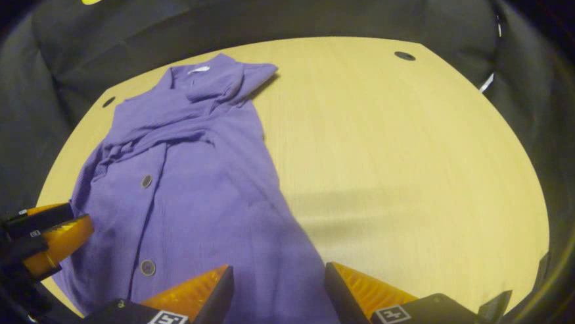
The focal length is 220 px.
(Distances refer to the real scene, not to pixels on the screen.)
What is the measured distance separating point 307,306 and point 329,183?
0.474ft

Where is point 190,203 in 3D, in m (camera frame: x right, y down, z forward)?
(-0.108, 0.052, 0.214)

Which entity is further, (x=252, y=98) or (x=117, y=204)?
(x=252, y=98)

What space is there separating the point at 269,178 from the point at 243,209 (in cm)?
4.5

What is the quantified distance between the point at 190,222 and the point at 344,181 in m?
0.175

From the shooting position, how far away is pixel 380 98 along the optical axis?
0.312m

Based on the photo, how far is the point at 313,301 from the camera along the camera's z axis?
0.144 metres

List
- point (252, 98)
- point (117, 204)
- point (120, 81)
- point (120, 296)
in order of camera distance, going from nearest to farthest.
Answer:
point (120, 296) < point (117, 204) < point (252, 98) < point (120, 81)

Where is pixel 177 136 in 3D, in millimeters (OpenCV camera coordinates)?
(-154, -43, 267)

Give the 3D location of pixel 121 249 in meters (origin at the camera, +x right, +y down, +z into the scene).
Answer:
(-0.198, 0.117, 0.174)

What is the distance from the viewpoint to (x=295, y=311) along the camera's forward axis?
0.453 ft

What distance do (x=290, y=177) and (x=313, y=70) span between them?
27.9cm

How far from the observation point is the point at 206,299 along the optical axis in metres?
0.086

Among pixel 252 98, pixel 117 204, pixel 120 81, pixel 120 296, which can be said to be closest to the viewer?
pixel 120 296

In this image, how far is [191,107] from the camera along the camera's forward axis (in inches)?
11.81

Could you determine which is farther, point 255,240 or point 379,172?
point 379,172

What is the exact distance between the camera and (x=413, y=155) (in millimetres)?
237

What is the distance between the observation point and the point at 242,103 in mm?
314

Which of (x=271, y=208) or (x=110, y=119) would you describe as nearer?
(x=271, y=208)

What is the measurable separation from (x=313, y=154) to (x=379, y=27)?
0.556 meters

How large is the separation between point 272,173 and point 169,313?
17.8 cm

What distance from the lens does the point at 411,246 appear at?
0.170m

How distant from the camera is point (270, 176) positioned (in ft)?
0.715
